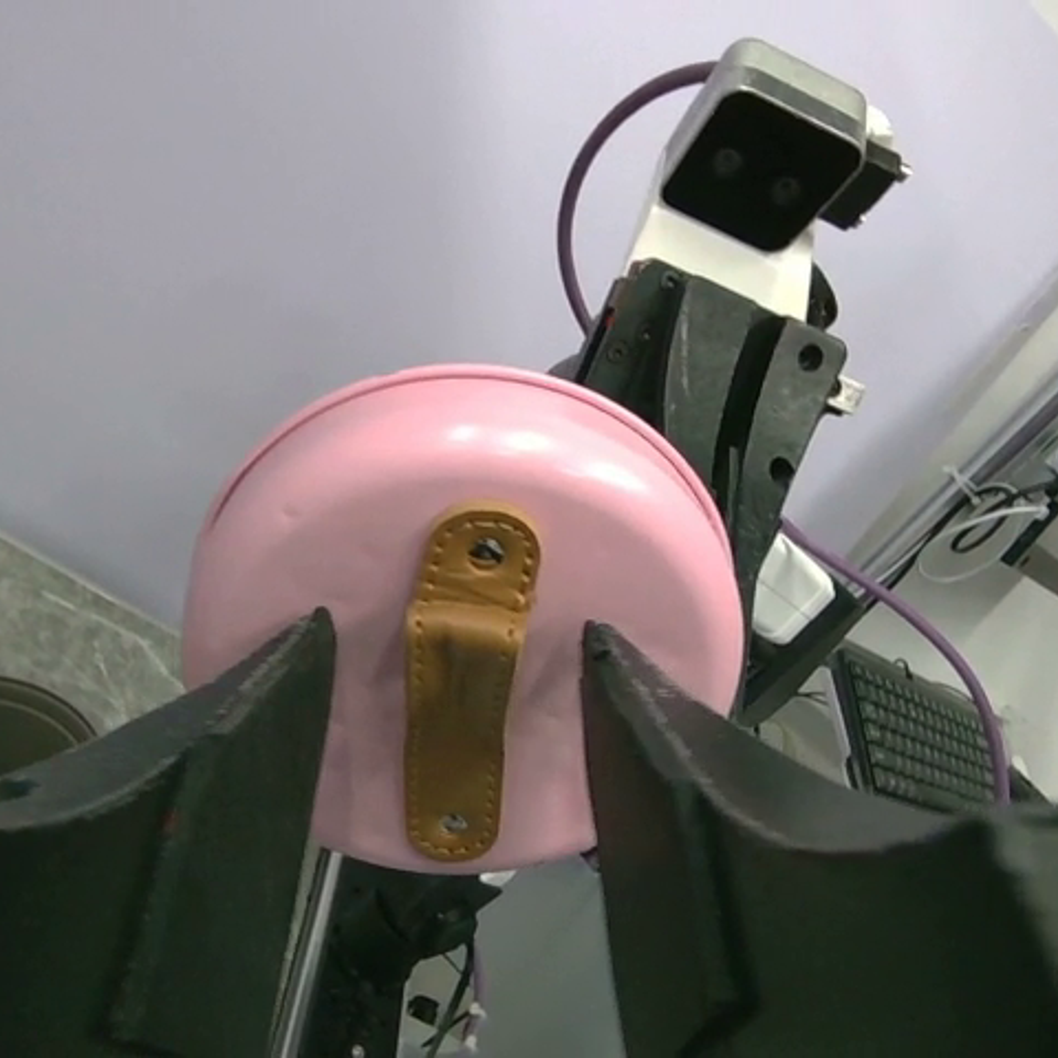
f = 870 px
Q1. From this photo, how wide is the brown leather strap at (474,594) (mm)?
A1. 16 mm.

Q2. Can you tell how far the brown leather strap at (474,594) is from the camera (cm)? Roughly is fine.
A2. 14 cm.

